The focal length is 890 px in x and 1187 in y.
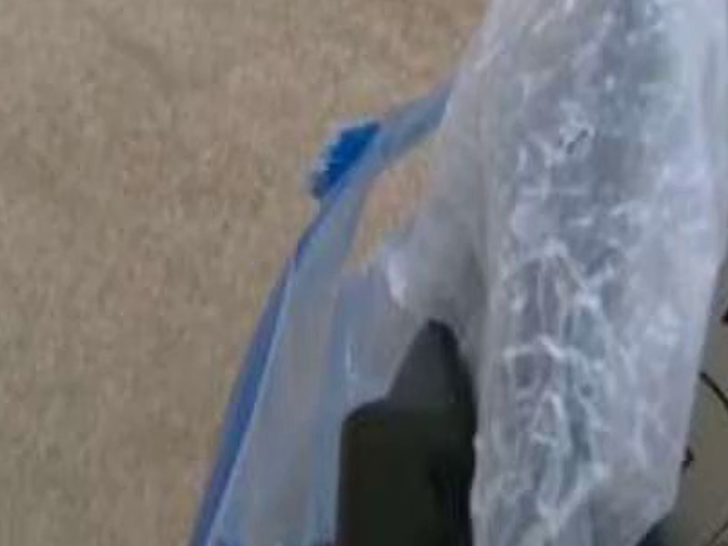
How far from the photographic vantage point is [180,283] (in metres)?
0.403

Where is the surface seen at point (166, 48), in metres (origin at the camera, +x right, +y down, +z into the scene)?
(-0.099, -0.084, 0.460)

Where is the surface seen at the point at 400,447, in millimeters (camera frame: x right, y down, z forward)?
(5, 19, 128)

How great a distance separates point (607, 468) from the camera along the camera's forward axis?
98mm

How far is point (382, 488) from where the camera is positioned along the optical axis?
0.403 feet

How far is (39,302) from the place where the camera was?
0.383 meters

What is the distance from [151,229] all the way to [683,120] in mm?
337

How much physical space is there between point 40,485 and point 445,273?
0.257m

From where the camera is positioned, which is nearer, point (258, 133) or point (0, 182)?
point (0, 182)

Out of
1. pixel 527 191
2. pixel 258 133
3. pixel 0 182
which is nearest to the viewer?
pixel 527 191

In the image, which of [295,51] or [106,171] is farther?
[295,51]

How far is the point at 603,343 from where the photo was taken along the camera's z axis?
100 millimetres

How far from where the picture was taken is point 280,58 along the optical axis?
1.556ft

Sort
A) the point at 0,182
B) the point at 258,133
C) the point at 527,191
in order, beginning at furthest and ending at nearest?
1. the point at 258,133
2. the point at 0,182
3. the point at 527,191

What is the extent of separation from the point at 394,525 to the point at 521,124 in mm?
43

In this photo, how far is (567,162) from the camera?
105 millimetres

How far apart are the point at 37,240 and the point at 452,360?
0.990 feet

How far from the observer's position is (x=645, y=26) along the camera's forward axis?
0.341 feet

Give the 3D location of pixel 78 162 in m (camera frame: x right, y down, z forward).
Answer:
(-0.131, -0.038, 0.418)

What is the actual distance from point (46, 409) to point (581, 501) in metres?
0.309

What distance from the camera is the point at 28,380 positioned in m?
0.367

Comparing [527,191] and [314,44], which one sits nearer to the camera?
[527,191]
